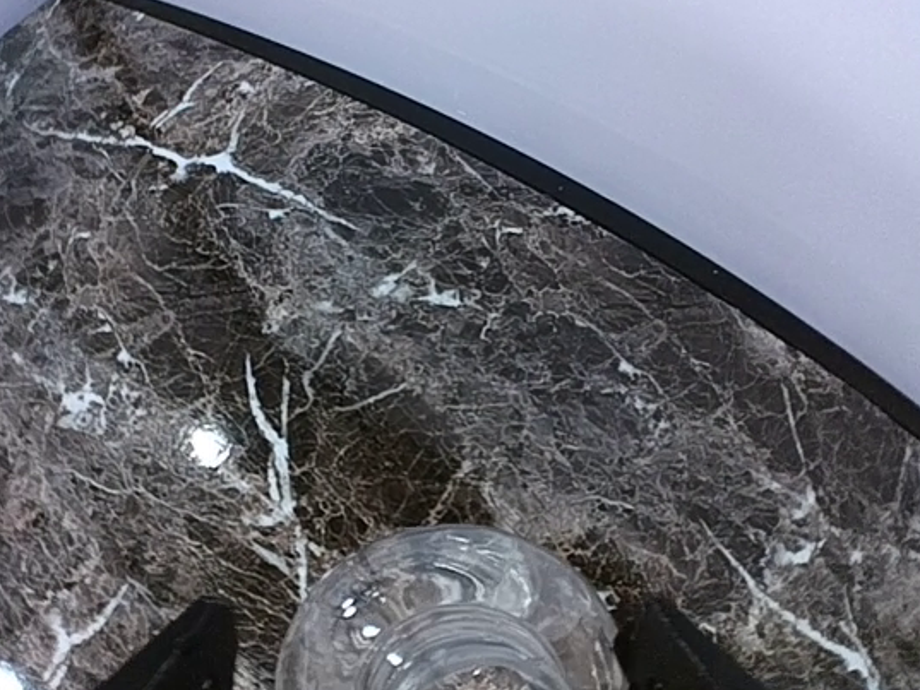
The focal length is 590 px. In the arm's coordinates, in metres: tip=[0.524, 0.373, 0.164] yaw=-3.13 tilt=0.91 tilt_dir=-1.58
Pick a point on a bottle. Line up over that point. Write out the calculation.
Bottle: pixel (370, 644)
Where the gripper would land: (428, 623)
Error right in the image ≈ -0.016 m
Error up in the image ≈ -0.007 m
Image right, in the arm's axes = (cos(yaw), sin(yaw)) = (cos(-3.13), sin(-3.13)) = (-1.000, -0.012)
Image up, in the arm's axes = (-sin(yaw), cos(yaw)) = (0.012, -1.000)
Move = error right × image right + error up × image up = -0.016 × (-1.000, -0.012) + (-0.007) × (0.012, -1.000) = (0.016, 0.007) m
Goal = tip + move = (0.524, 0.373) + (0.016, 0.007) = (0.540, 0.380) m
Distance to move = √(0.016² + 0.007²) = 0.017 m
Lined up to begin with (within 0.02 m)? 0.017 < 0.02, so yes
